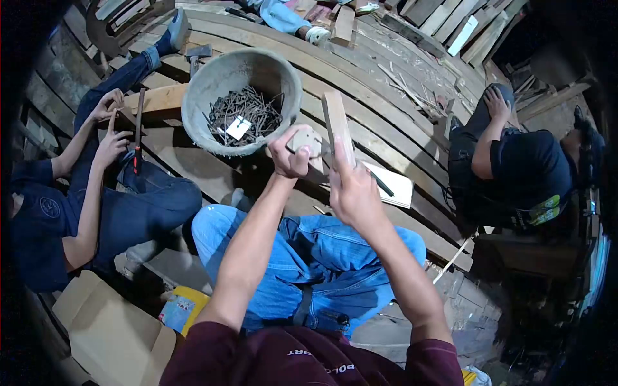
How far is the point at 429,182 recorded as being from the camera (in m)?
0.70

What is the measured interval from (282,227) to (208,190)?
0.884 feet

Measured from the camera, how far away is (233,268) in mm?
279

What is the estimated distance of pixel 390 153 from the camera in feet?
2.20

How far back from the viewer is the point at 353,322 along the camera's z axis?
449 millimetres

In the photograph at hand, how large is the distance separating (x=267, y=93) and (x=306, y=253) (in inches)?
18.99

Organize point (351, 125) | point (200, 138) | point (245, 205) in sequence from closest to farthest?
point (200, 138), point (245, 205), point (351, 125)

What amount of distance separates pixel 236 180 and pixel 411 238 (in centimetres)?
59.6

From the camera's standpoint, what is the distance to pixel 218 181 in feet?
1.88

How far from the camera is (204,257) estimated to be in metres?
0.36

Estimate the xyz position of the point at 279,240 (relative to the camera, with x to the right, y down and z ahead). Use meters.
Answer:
(-0.081, 0.116, 0.455)

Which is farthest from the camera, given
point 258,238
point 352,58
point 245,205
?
point 352,58

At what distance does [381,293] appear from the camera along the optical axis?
0.43 m

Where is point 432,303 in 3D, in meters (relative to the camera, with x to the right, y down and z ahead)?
(0.206, 0.193, 0.255)

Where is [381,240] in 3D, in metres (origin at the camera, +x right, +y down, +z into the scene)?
(0.104, 0.076, 0.285)

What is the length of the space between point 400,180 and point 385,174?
0.217ft

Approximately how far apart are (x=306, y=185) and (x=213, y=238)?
1.228 ft

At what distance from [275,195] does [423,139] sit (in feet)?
2.19

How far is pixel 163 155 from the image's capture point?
535 millimetres

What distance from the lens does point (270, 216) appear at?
1.094 feet

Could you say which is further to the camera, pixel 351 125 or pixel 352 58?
pixel 352 58

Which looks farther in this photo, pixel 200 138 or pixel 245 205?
pixel 245 205
